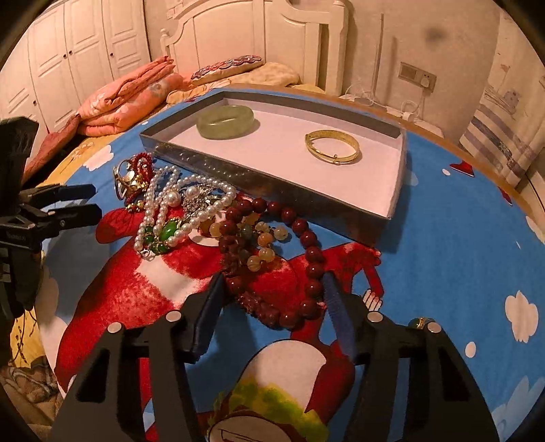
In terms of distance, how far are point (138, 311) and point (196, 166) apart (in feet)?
0.453

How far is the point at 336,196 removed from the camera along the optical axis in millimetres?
171

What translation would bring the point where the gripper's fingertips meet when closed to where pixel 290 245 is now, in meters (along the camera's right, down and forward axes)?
(0.010, -0.022, 0.015)

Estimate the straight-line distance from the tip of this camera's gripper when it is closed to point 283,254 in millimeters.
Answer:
21

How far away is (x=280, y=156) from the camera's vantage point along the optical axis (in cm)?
20.9

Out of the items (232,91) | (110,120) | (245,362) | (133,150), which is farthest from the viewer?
(110,120)

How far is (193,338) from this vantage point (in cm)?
6.5

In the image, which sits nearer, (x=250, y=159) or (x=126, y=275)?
(x=126, y=275)

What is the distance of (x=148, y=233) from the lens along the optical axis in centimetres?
14.8

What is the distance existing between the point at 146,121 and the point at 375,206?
1.297ft

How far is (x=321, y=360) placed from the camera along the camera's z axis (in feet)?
0.315

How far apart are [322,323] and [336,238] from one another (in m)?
0.061

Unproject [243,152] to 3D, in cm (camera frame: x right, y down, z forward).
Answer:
(-3.3, -7.9, 21.7)

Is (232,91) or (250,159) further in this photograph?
(232,91)

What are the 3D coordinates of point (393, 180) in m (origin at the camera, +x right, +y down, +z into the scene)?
(0.118, -0.044, 0.181)

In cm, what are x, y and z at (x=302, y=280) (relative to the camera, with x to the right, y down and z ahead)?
(1.8, 3.5, 12.8)

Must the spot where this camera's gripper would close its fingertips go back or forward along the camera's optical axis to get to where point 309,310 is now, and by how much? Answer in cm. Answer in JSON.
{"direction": "back", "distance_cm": 1.8}

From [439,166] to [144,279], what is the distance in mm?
343

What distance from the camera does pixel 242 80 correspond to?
2.423 ft

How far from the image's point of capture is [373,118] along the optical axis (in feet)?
0.706

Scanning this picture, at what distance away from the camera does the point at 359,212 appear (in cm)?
12.3

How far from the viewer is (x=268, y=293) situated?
12.3 centimetres

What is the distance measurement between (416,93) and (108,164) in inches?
43.56

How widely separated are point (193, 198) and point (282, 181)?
0.235 feet

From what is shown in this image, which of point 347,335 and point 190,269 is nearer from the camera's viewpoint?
point 347,335

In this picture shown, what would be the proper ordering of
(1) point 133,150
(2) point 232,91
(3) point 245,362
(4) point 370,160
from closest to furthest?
(3) point 245,362 → (4) point 370,160 → (1) point 133,150 → (2) point 232,91

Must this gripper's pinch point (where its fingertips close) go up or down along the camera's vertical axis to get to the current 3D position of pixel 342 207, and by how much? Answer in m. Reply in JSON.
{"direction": "up", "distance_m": 0.048}
